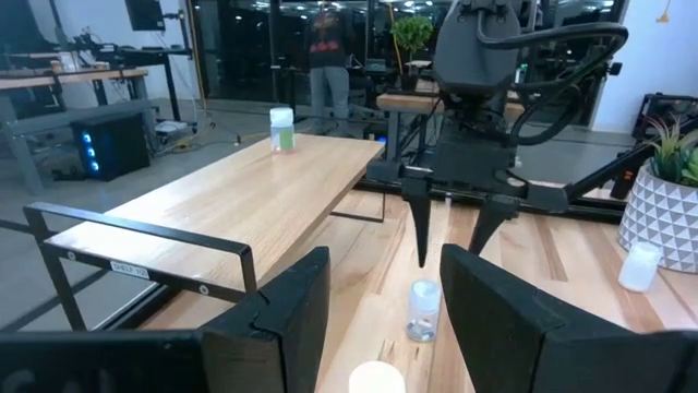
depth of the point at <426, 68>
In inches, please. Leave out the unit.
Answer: 81.3
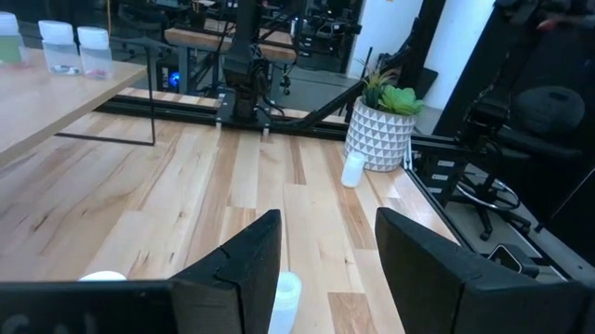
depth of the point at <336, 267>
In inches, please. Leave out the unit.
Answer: 15.0
